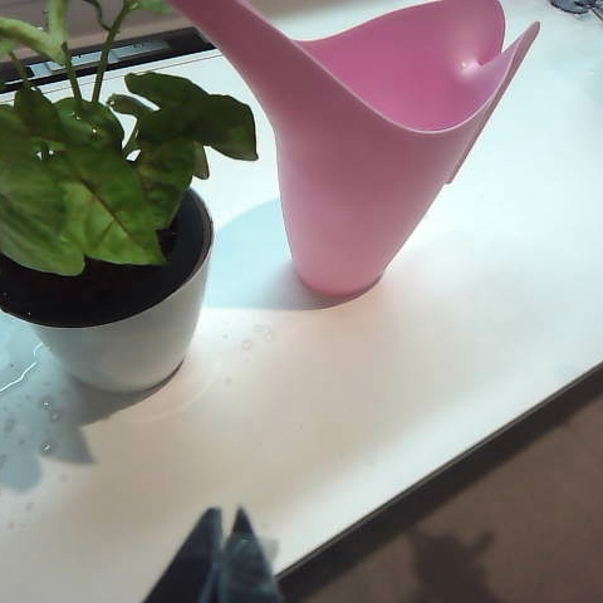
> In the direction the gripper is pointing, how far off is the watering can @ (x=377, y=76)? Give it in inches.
13.8
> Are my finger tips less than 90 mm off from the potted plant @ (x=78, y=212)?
no
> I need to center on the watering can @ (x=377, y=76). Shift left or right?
right
